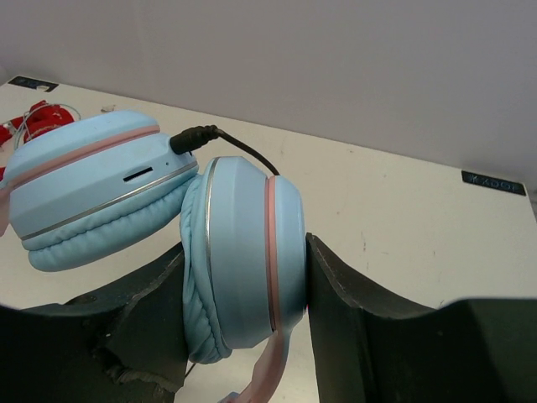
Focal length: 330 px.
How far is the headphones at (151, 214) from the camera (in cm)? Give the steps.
Real size ≈ 12.8 cm
Edge pixels: (42, 136), (299, 319)
Size in pixels = sqrt((299 - 42)^2 + (319 - 136)^2) = 315 px
Distance = focal length * real size / size in pixels = 330 * 12.8 / 315 = 13.4 cm
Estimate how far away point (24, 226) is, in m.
0.128
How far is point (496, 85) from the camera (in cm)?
49.4
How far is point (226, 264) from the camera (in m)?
0.113
